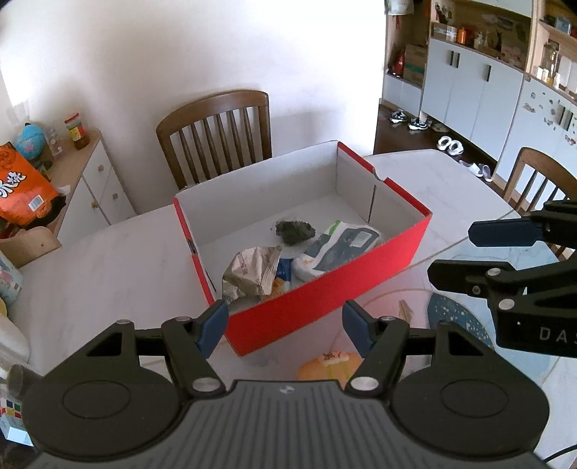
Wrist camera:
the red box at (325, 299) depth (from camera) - 0.299 m
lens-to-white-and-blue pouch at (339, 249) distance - 0.365 m
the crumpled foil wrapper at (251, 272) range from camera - 0.323 m
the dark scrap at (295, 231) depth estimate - 0.398 m
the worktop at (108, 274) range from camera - 0.400 m
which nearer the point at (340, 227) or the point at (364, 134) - the point at (340, 227)
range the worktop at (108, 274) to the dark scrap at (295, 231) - 0.334 m
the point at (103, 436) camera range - 0.035 m
